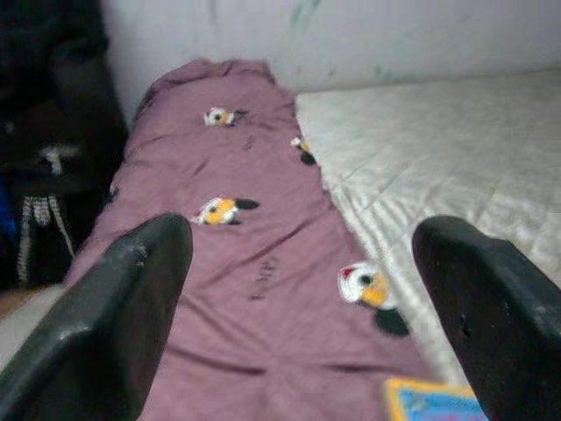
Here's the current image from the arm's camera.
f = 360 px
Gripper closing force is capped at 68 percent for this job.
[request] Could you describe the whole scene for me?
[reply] A mauve cloth printed with cartoon characters is spread out next to a pale quilted cover, with a light, marked wall behind them. Two dark gripper fingers reach in from the left and right, and part of a colourful item with a yellow edge shows at the bottom. Dark items, including something black, sit along the left side.
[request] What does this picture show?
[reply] A gripper's view of a purplish cartoon-print cloth lying beside a pale quilted cover, in front of a light wall.
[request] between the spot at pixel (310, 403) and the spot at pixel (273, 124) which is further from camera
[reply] The spot at pixel (273, 124) is further away.
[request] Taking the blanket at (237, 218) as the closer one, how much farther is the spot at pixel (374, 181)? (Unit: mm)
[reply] Roughly 122mm farther from the camera.
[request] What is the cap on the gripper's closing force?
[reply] 68 percent
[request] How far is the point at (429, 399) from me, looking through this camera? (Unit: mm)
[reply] 370mm from the camera.
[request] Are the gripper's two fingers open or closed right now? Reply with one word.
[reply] Open
